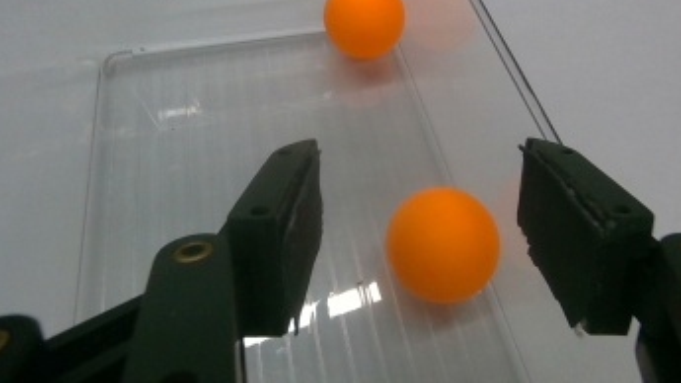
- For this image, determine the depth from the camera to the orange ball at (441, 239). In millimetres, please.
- 145 mm.
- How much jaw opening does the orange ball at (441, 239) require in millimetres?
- 40 mm.
